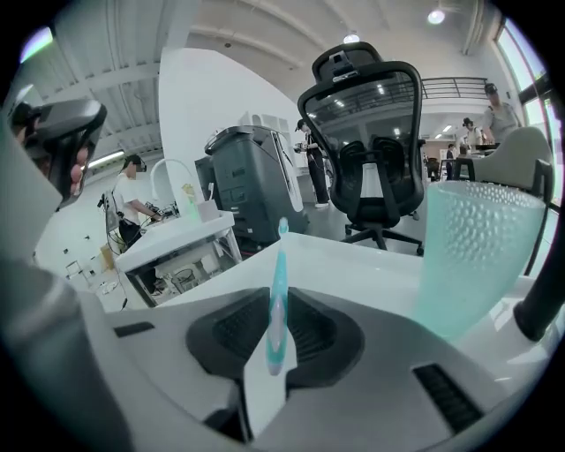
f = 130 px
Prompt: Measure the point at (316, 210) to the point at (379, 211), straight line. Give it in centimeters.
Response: approx. 164.3 centimetres

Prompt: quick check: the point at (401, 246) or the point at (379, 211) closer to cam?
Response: the point at (379, 211)

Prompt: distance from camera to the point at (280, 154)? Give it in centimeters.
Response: approx. 104.3 centimetres

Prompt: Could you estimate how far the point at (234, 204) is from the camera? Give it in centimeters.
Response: approx. 103.8 centimetres

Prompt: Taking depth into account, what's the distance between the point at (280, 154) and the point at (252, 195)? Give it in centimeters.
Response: approx. 44.3 centimetres

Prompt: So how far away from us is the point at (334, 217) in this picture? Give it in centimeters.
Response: approx. 169.4 centimetres

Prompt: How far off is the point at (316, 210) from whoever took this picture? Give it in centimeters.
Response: approx. 218.5 centimetres

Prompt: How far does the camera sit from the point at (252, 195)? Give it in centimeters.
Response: approx. 93.1 centimetres

